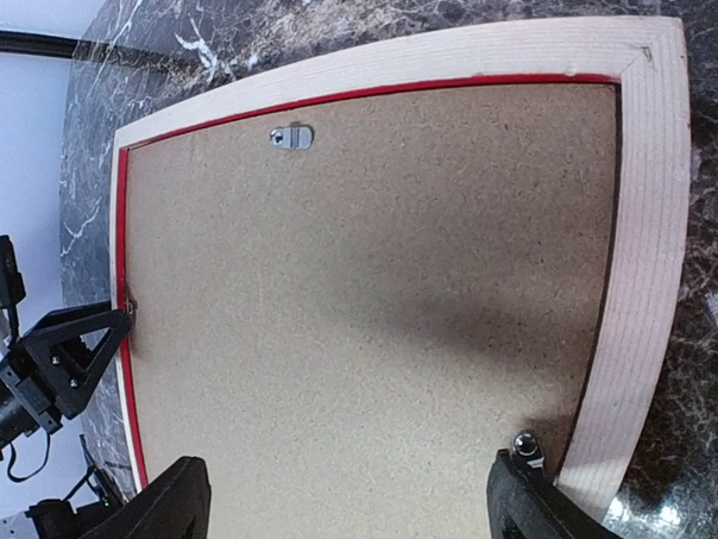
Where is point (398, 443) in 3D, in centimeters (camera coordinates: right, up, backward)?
(1.3, -5.6, -12.3)

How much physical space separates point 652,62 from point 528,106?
0.033 metres

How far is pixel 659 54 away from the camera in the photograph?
0.209 feet

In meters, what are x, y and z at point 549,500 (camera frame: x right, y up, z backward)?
(0.039, -0.046, -0.067)

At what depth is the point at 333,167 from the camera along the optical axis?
0.432ft

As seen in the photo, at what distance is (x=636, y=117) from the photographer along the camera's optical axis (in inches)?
2.75

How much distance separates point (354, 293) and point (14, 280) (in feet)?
0.943

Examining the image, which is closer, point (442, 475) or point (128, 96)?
point (442, 475)

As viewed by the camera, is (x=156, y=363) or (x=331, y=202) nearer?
(x=331, y=202)

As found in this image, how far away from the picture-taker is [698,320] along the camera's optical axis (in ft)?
0.256

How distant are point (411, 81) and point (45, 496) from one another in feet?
3.019

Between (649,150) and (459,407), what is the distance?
82 mm

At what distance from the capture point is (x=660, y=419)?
8.4 centimetres

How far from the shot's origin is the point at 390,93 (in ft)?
0.378

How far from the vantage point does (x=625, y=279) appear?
0.247 feet

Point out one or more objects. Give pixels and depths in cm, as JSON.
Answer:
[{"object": "backing board", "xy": [370, 287], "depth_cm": 12.6}, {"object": "clip", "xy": [524, 443], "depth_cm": 9.7}]

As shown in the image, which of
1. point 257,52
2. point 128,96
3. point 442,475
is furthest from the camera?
point 128,96

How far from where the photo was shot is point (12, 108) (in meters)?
0.483
